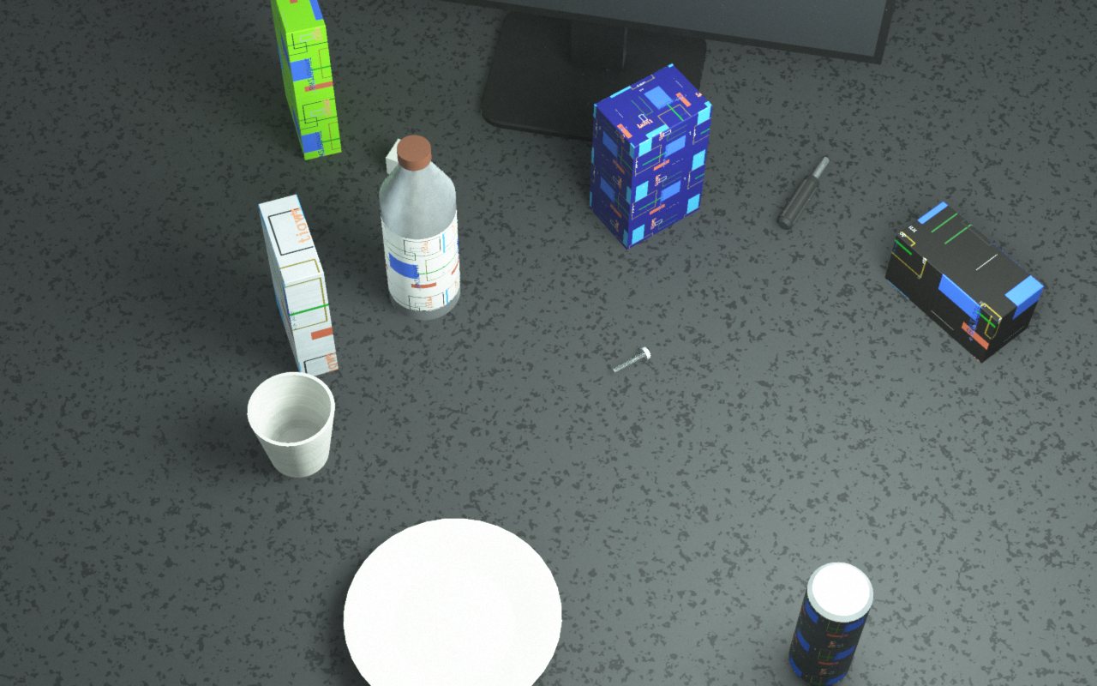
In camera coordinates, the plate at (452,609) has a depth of 5.3 feet.
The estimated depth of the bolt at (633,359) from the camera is 5.8 feet.
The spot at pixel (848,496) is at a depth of 5.6 feet.
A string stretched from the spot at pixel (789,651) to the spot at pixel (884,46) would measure 2.0 feet.
